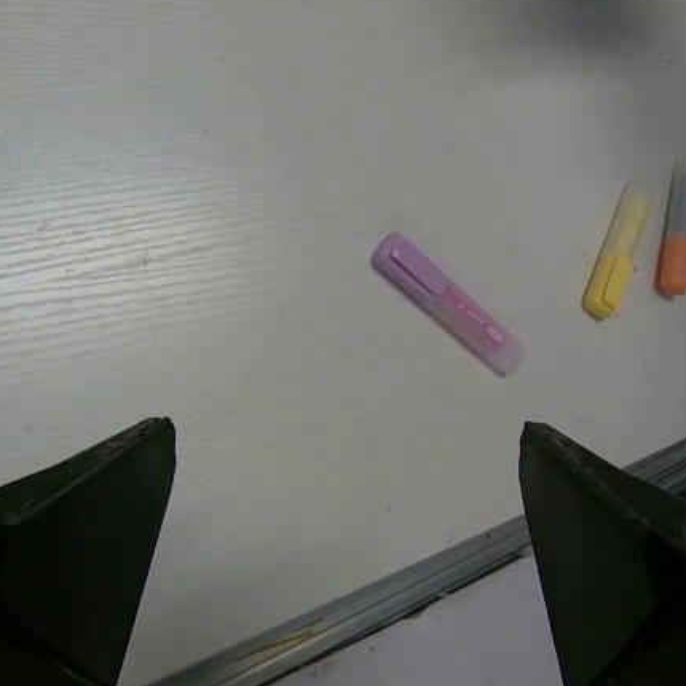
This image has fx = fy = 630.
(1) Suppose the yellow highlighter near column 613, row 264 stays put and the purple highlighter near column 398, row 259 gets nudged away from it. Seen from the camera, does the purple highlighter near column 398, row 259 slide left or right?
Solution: left
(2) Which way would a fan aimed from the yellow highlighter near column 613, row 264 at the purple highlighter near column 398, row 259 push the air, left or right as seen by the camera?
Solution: left
